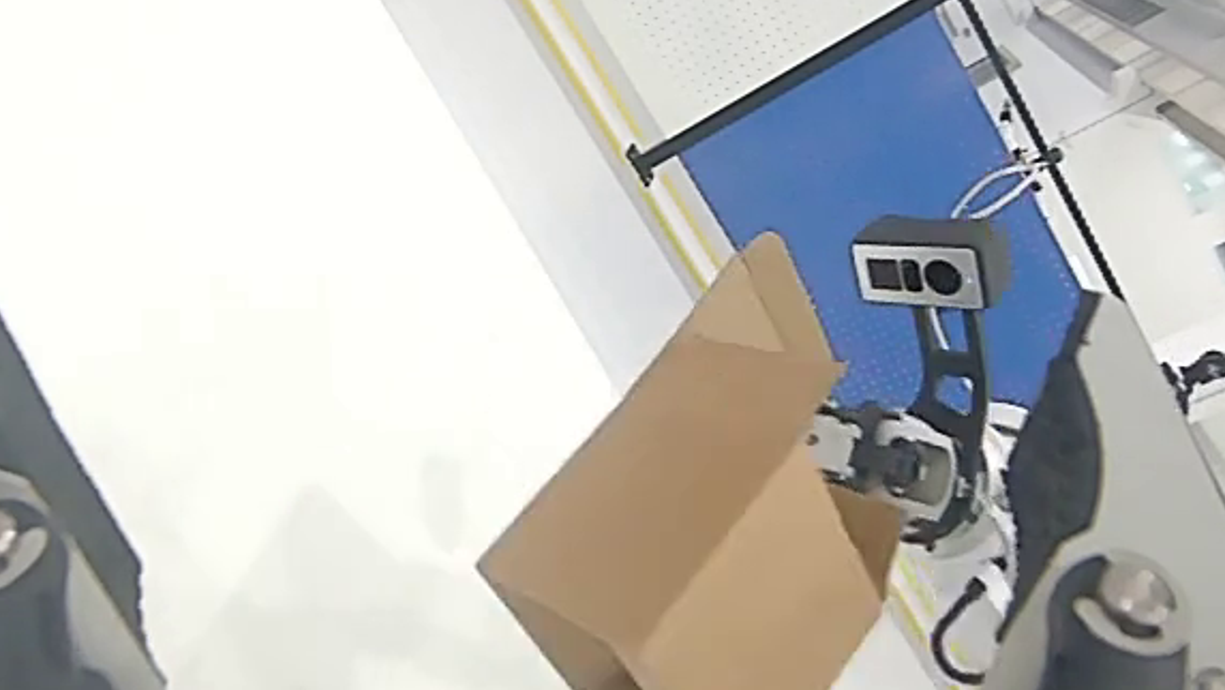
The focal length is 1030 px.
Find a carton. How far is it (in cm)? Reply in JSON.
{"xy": [716, 568], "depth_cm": 28.5}
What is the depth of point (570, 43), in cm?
339.6
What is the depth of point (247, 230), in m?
0.579
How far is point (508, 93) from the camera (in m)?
2.853
